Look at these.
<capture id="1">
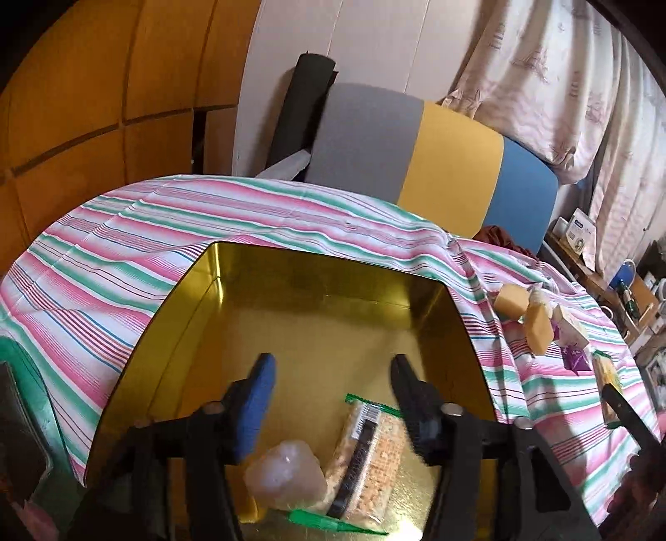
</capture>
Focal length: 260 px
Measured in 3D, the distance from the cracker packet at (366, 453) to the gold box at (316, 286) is 195 millimeters.
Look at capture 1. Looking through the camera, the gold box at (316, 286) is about 299 millimeters away.
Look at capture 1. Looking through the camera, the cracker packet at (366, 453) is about 145 millimeters away.
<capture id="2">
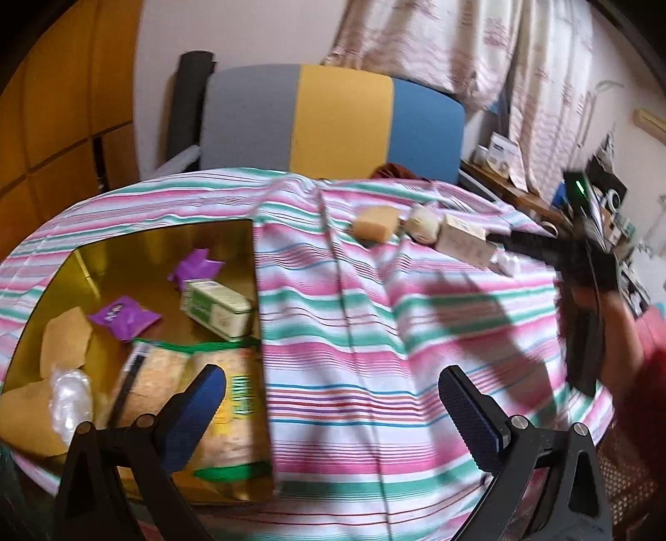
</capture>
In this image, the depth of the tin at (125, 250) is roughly 248 millimeters.
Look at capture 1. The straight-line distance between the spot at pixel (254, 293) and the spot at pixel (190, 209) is 257 millimeters.
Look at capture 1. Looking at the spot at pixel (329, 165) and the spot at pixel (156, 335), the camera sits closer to the spot at pixel (156, 335).
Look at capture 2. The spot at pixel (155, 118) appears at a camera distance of 851 millimeters.
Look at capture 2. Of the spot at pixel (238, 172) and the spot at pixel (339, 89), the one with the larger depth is the spot at pixel (339, 89).
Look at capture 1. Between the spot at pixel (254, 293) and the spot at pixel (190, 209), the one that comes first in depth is the spot at pixel (254, 293).
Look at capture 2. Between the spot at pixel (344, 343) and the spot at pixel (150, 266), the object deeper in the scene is the spot at pixel (150, 266).
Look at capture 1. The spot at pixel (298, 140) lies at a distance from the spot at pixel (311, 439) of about 1088 millimeters.
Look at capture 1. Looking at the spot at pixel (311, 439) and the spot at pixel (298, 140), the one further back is the spot at pixel (298, 140).
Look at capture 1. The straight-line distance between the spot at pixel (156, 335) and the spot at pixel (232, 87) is 1286 millimeters.
